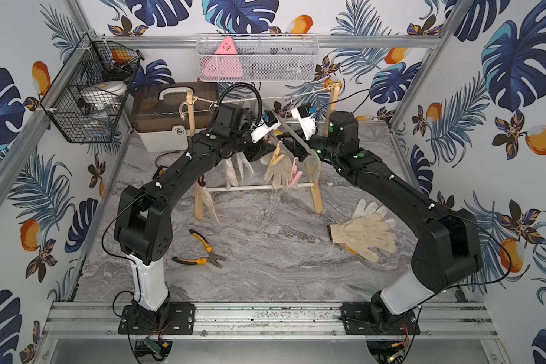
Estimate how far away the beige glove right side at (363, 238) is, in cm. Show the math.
Opposite edges: (357, 217), (369, 258)
Actual size ≈ 13.1 cm
Size in the image = √((369 - 357)² + (258 - 217)²) = 43 px
Focal length ≈ 280 px
Depth = focal length × actual size / size in the image = 280 × 13.1 / 43 = 85.3 cm
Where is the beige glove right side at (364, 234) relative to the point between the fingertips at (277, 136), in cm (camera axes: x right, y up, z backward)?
29.5, -31.1, -9.6
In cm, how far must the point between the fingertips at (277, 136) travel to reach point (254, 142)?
8.5
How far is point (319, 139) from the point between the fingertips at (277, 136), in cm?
13.2
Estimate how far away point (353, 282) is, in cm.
83.0
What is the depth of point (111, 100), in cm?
83.3
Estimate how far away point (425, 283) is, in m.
0.49
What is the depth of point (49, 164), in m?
0.78
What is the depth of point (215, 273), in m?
0.84
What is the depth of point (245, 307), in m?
0.79
